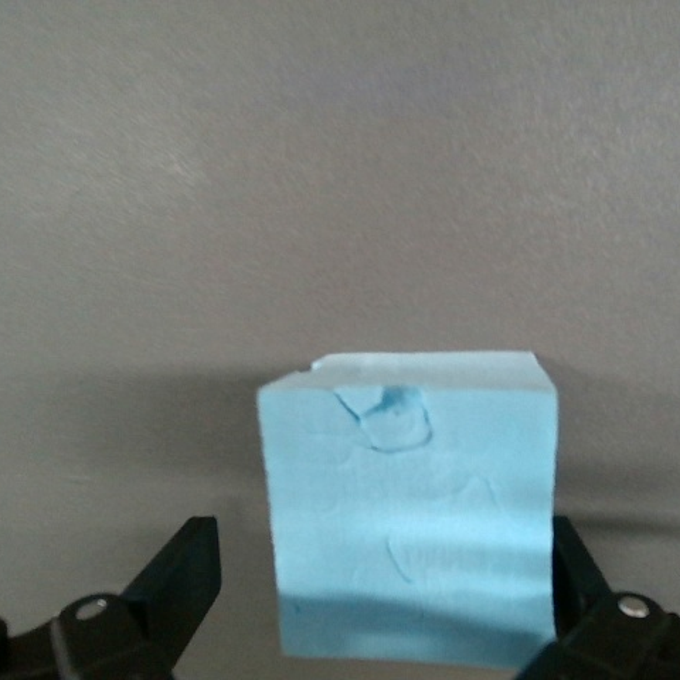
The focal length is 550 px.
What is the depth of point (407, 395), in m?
0.10
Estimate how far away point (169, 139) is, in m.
0.16
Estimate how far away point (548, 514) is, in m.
0.11
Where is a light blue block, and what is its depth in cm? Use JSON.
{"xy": [411, 461], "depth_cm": 10.7}
